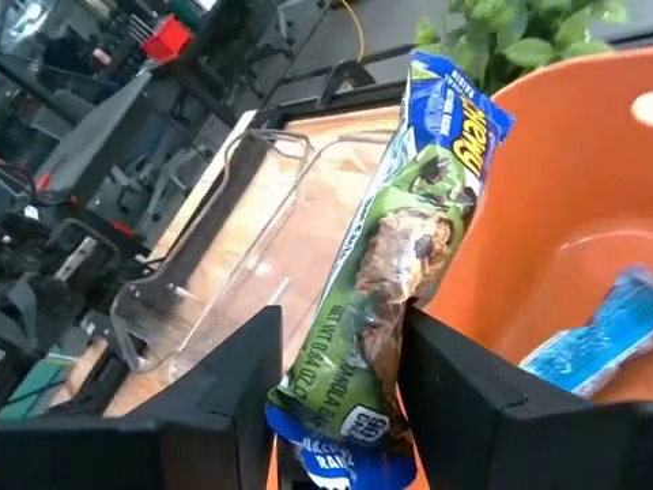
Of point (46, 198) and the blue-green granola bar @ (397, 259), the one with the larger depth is point (46, 198).
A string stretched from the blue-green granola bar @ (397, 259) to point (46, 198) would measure seventy-six centimetres.
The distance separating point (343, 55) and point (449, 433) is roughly two hundred eighty-eight centimetres.
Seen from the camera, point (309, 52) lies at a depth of three hundred five centimetres.
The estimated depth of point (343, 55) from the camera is two hundred seventy centimetres.
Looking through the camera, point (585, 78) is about twenty-three centimetres away.
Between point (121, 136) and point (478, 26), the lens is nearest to point (478, 26).
